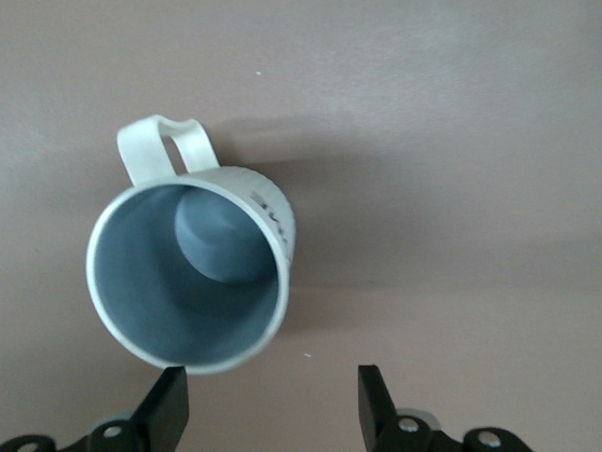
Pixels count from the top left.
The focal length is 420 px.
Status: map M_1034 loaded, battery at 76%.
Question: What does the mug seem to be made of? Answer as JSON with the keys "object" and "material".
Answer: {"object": "mug", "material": "ceramic"}

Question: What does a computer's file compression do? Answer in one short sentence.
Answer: It encodes data so that a file takes up less storage space.

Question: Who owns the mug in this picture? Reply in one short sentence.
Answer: I can't tell from the photo who owns the mug.

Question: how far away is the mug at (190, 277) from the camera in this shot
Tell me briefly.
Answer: The estimated depth of the mug at (190, 277) from the camera is 10.1 in.

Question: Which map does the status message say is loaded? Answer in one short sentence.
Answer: The loaded map is M_1034.

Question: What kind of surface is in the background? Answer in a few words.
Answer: A plain, smooth, brownish-grey surface

